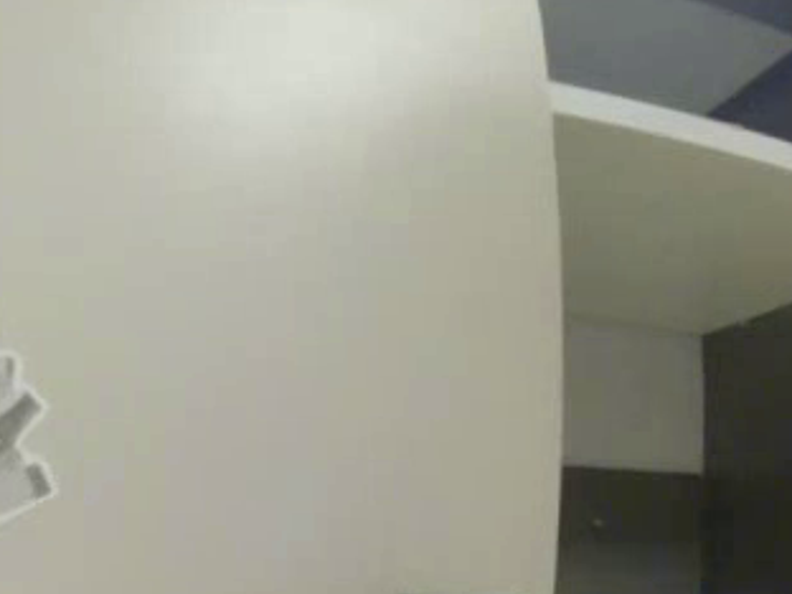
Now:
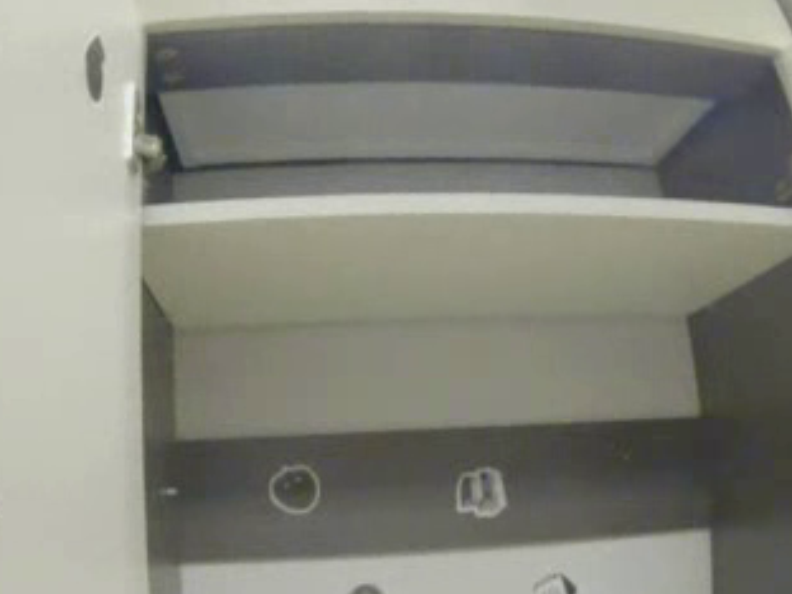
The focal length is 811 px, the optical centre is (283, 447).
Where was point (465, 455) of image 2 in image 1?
hidden
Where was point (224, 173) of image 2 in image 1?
hidden
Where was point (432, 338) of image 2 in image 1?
hidden
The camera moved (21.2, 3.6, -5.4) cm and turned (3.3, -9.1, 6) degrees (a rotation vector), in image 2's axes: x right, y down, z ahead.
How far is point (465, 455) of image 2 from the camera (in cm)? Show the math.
Same point in image 1: hidden, so can't triangulate
Estimated depth ~ 75.8 cm
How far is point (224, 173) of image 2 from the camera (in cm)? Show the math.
Same point in image 1: hidden, so can't triangulate
Estimated depth ~ 80.9 cm
